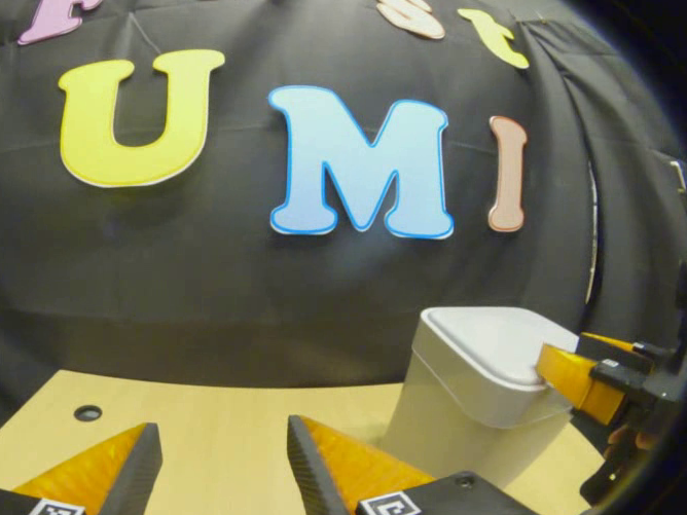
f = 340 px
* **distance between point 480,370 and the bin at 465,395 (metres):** 0.034
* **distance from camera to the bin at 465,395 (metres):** 0.279
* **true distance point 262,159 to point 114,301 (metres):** 0.419
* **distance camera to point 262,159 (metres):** 0.557
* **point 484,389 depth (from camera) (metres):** 0.255
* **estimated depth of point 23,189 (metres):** 0.408
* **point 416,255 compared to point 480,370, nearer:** point 480,370
